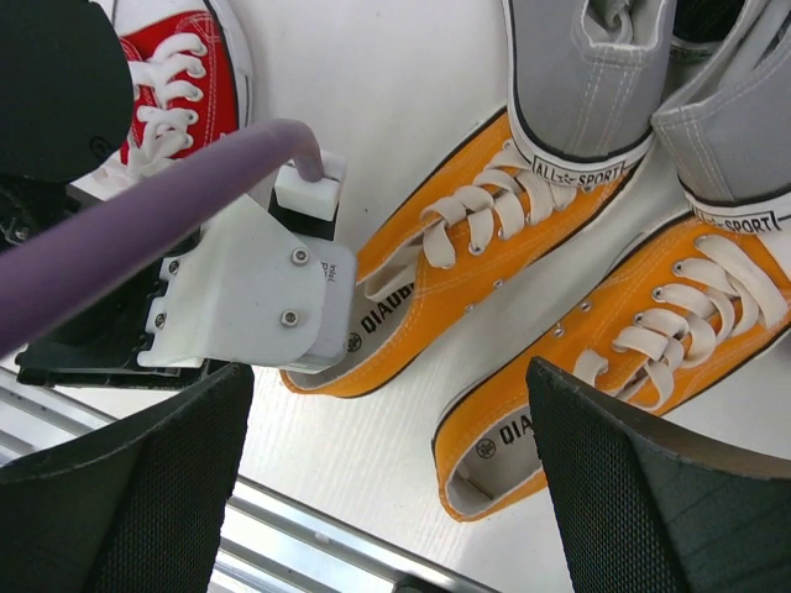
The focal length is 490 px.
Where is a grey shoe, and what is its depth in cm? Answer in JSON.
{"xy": [588, 58], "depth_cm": 17.0}
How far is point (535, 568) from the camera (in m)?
0.292
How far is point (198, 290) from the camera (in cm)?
14.5
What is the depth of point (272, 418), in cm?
31.8
